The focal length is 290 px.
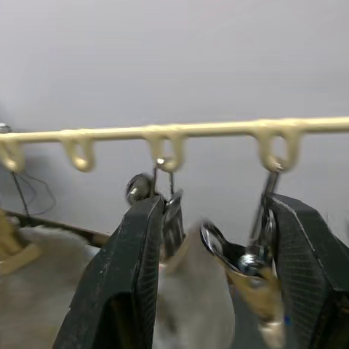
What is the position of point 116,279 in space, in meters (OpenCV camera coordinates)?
(-0.013, 0.023, 0.064)

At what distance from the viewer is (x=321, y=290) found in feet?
0.202

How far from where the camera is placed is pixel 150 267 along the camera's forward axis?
2.84 inches

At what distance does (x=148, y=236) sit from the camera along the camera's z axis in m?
0.076

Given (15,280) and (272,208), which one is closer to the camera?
(272,208)

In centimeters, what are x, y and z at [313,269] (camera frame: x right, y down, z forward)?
(3.3, 2.2, 6.5)

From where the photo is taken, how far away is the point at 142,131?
14.4 cm

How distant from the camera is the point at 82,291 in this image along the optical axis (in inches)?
2.49

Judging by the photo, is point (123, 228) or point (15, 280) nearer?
point (123, 228)

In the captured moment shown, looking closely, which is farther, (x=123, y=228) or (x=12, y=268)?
(x=12, y=268)

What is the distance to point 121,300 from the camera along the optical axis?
0.203ft

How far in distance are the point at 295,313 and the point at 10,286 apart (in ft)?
0.496

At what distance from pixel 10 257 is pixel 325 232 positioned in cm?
15.9

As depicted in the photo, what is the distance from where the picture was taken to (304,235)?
0.072m

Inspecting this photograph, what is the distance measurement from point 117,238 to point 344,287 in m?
0.054

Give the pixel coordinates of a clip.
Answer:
(173, 231)

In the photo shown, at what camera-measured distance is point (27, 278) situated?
164mm

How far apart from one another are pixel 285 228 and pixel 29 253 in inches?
5.65
